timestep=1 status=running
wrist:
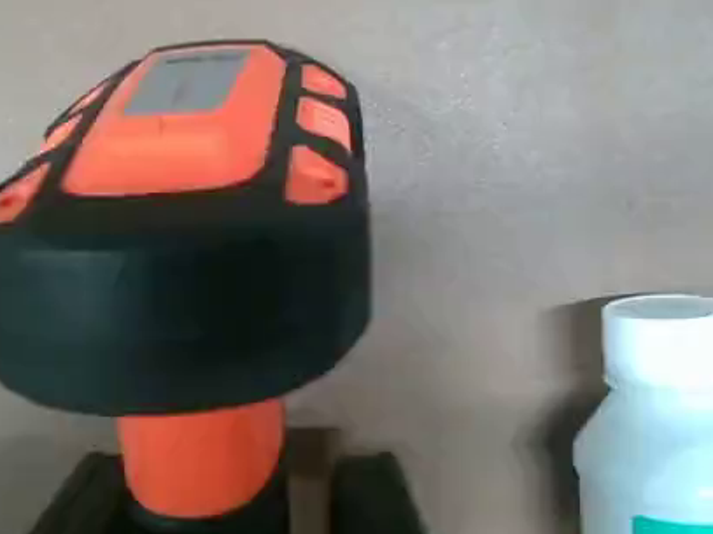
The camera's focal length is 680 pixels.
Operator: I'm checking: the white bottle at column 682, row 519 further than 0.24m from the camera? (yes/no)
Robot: no
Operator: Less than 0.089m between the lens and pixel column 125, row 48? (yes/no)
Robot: no
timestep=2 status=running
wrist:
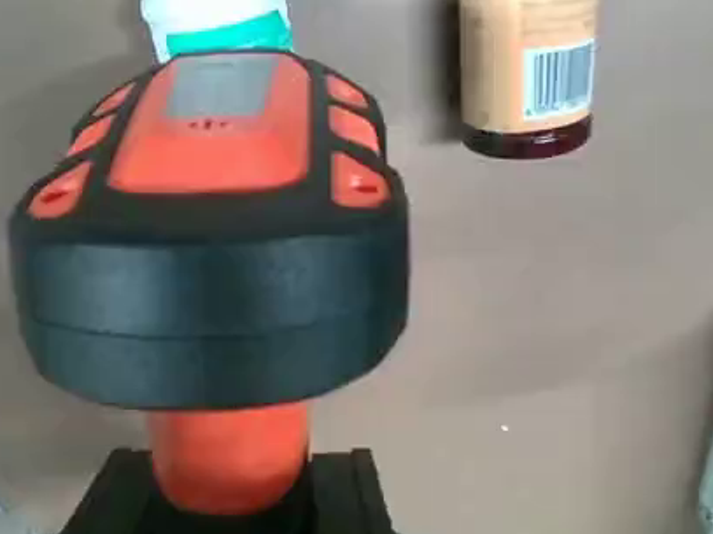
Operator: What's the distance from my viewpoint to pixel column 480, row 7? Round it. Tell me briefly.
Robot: Looks like 0.22m.
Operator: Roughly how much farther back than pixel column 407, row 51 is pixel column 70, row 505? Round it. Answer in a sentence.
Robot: Pixel column 70, row 505 is farther by 0.08m.
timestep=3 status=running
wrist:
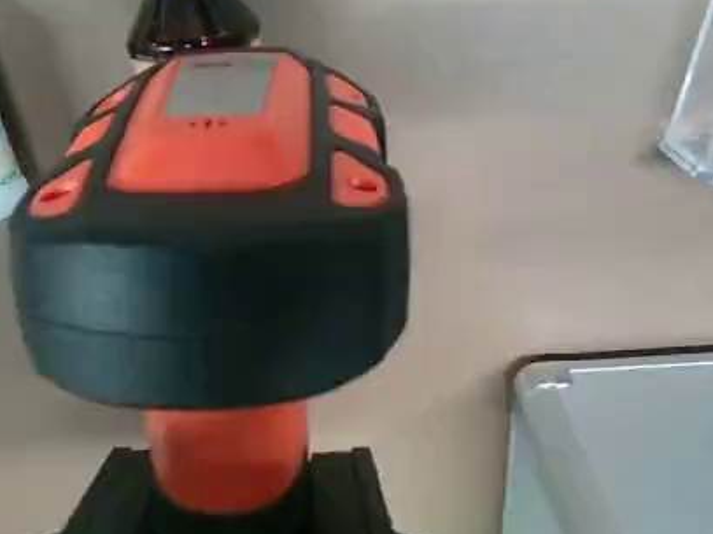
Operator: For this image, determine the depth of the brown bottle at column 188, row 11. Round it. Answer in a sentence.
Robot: It's about 0.21m away.
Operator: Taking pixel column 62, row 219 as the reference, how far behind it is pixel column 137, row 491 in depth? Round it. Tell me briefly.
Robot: Just about 0.04m.
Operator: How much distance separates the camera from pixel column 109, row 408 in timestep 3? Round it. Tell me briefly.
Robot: Roughly 0.33m.
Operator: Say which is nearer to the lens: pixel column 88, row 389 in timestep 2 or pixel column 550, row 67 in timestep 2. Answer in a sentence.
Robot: The closer one is pixel column 88, row 389 in timestep 2.
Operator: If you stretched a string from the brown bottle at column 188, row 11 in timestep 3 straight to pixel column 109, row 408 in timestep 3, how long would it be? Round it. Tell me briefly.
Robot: Somewhere around 0.21m.
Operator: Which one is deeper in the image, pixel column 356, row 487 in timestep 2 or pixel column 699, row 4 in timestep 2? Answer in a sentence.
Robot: The more distant is pixel column 699, row 4 in timestep 2.
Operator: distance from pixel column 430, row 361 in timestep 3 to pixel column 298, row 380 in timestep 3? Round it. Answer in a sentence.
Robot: The distance is about 0.24m.
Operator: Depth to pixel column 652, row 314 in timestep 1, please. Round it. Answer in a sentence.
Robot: I'd estimate 0.17m.
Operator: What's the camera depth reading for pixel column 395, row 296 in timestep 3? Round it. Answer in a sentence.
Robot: Its depth is about 0.09m.
